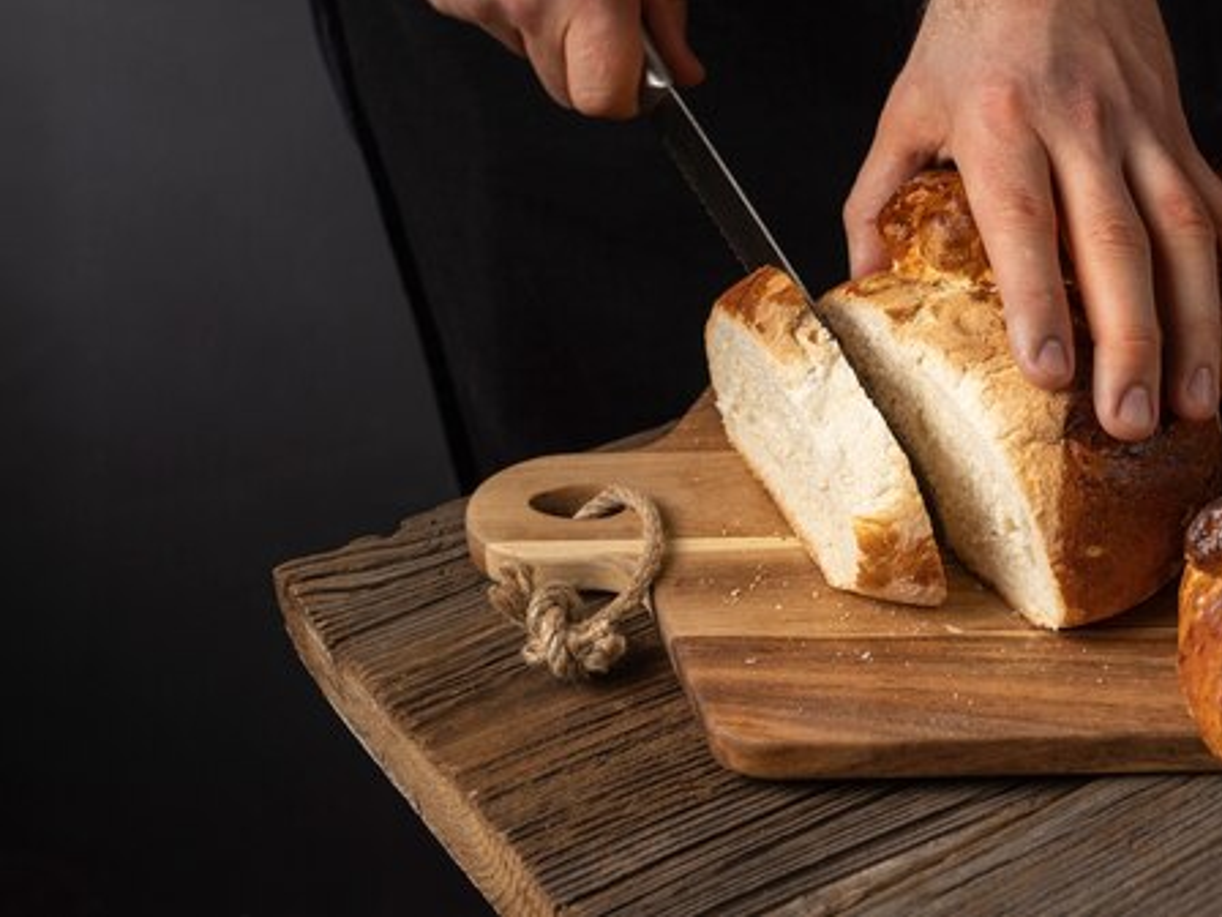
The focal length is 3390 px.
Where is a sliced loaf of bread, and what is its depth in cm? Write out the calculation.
Pixel: (1013, 432)
Endpoints: (882, 219), (1144, 596)
Span in the image = √((1144 - 882)² + (596 - 219)²) = 459 px
Real span ≈ 13.6 cm
Distance = focal length × real span / span in the image = 3390 × 13.6 / 459 = 100.4 cm
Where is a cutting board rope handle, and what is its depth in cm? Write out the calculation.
Pixel: (565, 601)
Endpoints: (530, 664), (653, 503)
Span in the image = √((653 - 530)² + (664 - 503)²) = 203 px
Real span ≈ 6.0 cm
Distance = focal length × real span / span in the image = 3390 × 6.0 / 203 = 100.2 cm
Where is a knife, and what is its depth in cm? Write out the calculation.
Pixel: (707, 170)
Endpoints: (642, 39), (808, 301)
Span in the image = √((808 - 642)² + (301 - 39)²) = 310 px
Real span ≈ 10.3 cm
Distance = focal length × real span / span in the image = 3390 × 10.3 / 310 = 112.6 cm
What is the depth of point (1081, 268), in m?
1.017
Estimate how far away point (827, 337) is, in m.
1.031
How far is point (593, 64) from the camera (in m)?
1.137
